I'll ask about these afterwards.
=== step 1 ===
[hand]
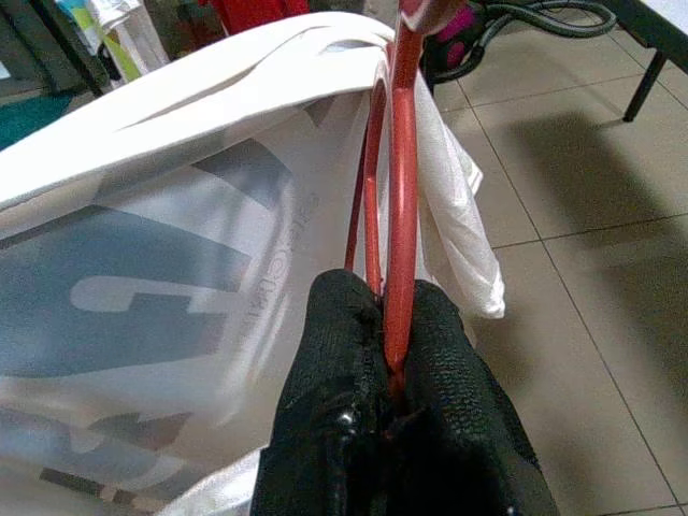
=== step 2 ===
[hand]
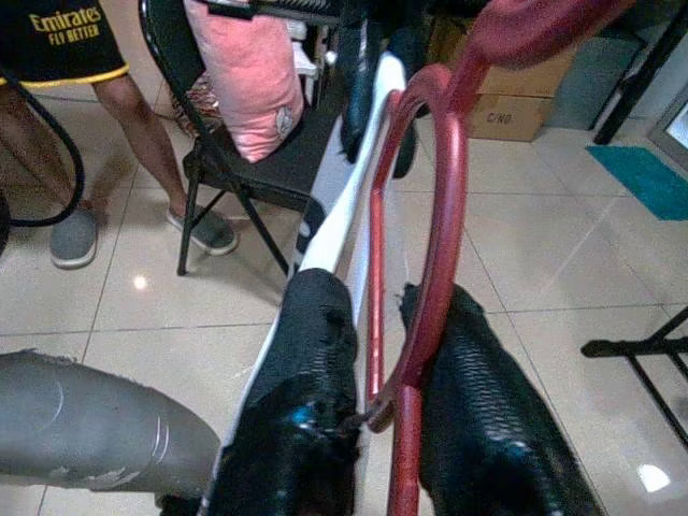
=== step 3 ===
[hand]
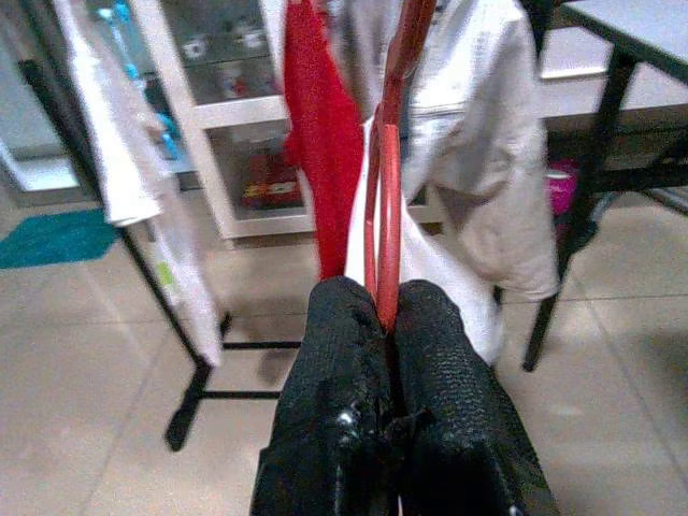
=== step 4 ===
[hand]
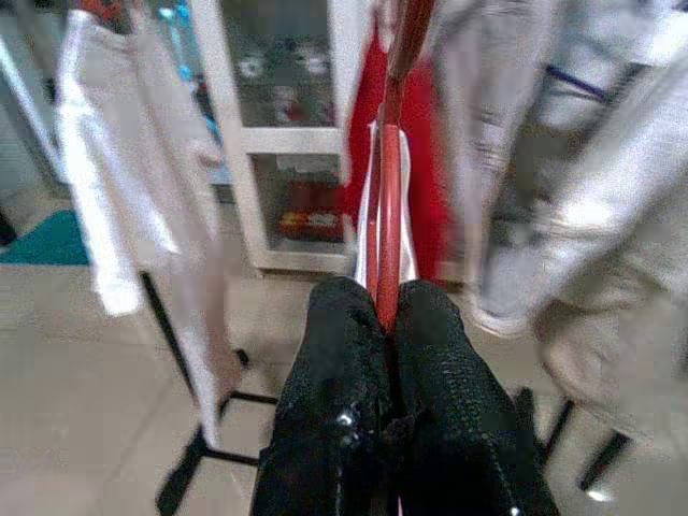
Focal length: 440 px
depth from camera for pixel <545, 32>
about 35.3 cm
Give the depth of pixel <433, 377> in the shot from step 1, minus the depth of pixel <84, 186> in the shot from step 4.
-36.8 cm
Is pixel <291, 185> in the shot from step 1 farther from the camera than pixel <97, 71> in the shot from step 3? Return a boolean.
false
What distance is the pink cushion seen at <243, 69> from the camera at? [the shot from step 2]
about 84.7 cm
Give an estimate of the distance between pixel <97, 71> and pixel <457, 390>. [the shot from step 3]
about 55.0 cm
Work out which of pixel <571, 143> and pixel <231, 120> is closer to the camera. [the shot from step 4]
pixel <571, 143>
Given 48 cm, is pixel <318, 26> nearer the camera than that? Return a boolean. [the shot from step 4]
false
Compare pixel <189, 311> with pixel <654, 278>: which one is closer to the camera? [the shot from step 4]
pixel <654, 278>
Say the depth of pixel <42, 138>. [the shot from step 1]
about 10.6 cm
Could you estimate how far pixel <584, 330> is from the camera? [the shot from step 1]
about 86.4 cm
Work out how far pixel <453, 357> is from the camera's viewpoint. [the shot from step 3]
about 6.6 cm
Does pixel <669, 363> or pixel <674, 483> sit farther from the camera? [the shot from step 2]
pixel <669, 363>
